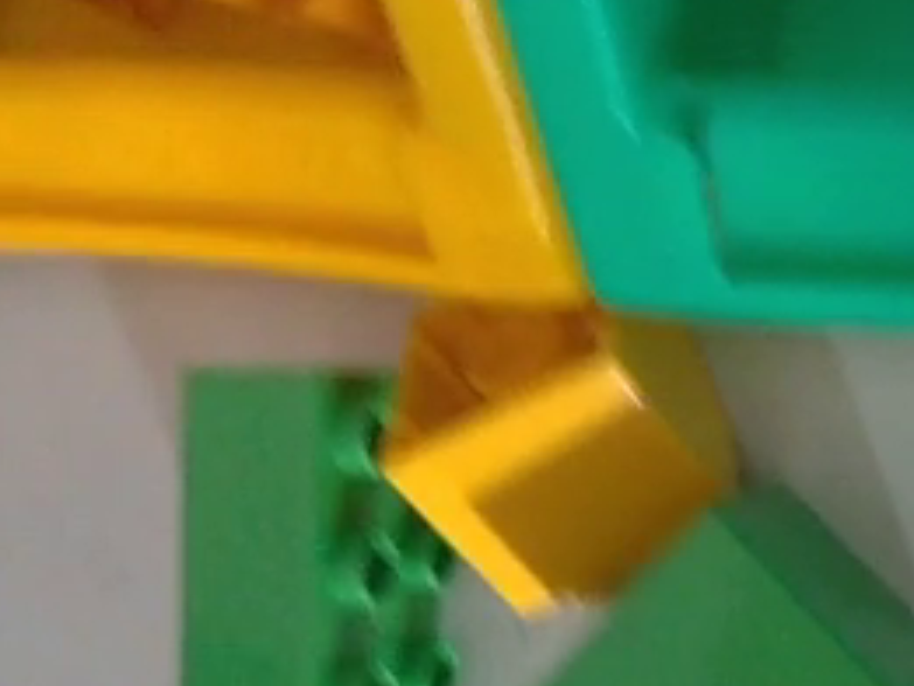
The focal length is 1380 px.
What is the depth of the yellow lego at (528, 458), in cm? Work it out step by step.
Physical span ~ 4.0 cm
Edges: (383, 454), (733, 466)
Span in the image = sqrt((733 - 383)**2 + (466 - 454)**2) = 350 px
Distance from the camera = focal length * physical span / span in the image = 1380 * 4.0 / 350 = 15.8 cm
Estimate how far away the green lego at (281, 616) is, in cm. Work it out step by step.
Physical span ~ 3.2 cm
Edges: (183, 616), (435, 616)
Span in the image = 435 - 183 = 252 px
Distance from the camera = focal length * physical span / span in the image = 1380 * 3.2 / 252 = 17.5 cm
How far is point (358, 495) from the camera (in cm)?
16.7
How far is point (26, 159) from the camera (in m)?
0.160
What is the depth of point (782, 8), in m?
0.152
